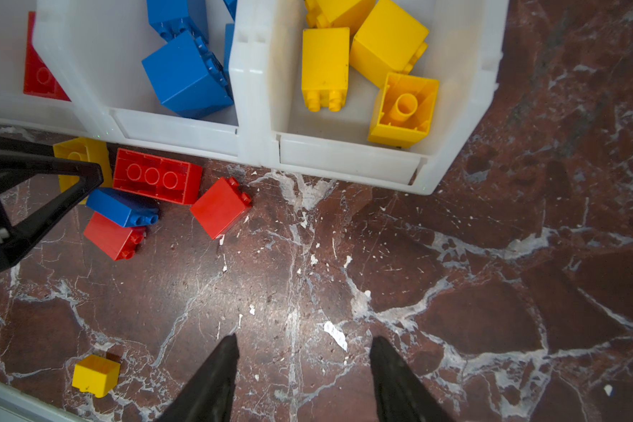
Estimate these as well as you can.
<question>Rotating the image by a full turn, which half holds the red lego @ <160, 178>, right or left?</question>
<answer>left</answer>
<question>With scissors working down from the picture's top, which of the yellow brick @ <389, 45> or the blue lego @ <129, 209> do they reach first?</question>
<answer>the yellow brick</answer>
<question>If the picture were rotated 90 degrees to the right, would the blue lego @ <129, 209> sit below or above the yellow brick @ <389, 45>?</question>
<answer>above</answer>
<question>Which direction, left or right as seen by the camera, moves the red lego @ <160, 178> horizontally farther from the yellow brick @ <389, 45>?</question>
<answer>left</answer>
